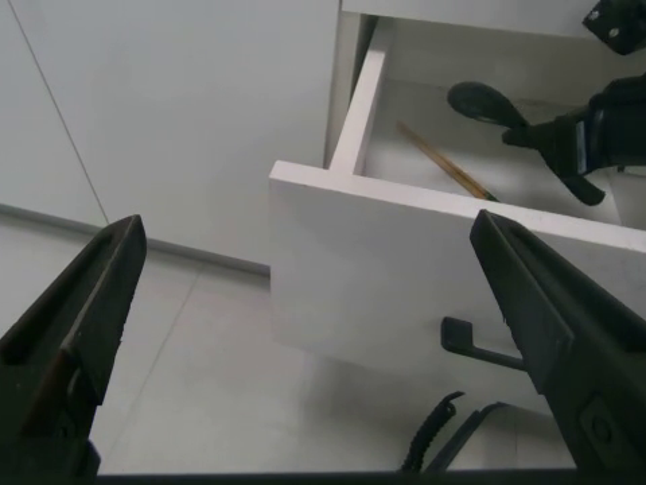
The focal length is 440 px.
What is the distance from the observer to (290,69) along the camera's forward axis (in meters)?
0.467

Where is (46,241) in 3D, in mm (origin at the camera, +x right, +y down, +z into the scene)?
(-569, -1, 843)

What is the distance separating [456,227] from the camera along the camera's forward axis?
0.243 meters

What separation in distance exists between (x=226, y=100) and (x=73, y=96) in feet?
0.715

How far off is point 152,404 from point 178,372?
0.064m

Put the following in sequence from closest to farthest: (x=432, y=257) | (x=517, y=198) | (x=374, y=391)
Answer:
(x=432, y=257)
(x=517, y=198)
(x=374, y=391)

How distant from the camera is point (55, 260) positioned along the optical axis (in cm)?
81.9

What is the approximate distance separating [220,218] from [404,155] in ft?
0.973

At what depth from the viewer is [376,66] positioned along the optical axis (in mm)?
425

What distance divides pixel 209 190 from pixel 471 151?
0.363 m

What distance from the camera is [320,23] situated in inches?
16.77

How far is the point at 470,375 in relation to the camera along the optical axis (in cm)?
36.0

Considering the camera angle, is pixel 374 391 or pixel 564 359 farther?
pixel 374 391

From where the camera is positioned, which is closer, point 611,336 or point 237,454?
point 611,336

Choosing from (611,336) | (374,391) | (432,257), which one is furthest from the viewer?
(374,391)

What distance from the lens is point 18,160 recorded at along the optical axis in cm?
66.1

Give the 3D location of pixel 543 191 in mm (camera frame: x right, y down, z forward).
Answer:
(254, -58, 535)

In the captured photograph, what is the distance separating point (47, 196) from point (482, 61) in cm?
72.6

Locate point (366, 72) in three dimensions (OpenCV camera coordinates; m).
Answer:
(0.040, -0.159, 0.416)

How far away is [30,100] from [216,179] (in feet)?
0.902

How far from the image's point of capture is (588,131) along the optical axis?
0.358m

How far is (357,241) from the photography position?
26.6 cm

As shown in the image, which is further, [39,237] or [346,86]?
[39,237]
